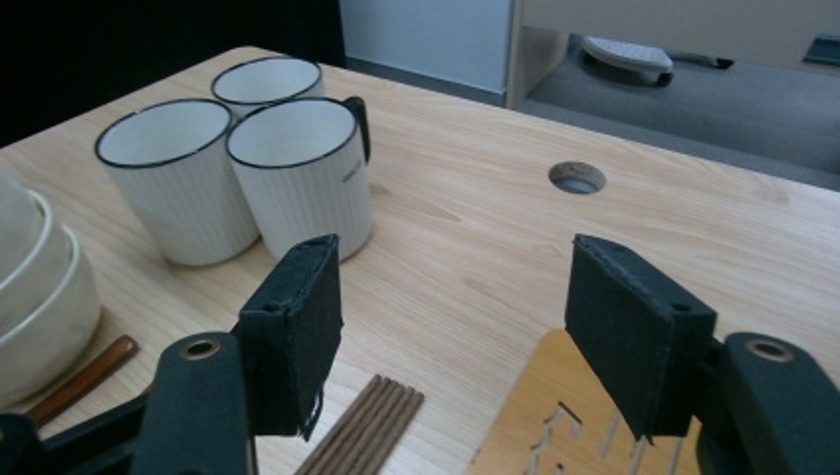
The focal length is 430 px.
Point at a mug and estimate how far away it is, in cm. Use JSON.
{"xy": [298, 143], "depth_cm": 32.3}
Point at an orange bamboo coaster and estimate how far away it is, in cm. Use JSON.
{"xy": [547, 438], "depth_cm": 22.3}
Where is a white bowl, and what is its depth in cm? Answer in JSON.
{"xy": [42, 347], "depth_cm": 22.9}
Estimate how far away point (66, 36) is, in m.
1.154
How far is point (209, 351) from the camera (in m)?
0.065
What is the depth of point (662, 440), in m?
0.219
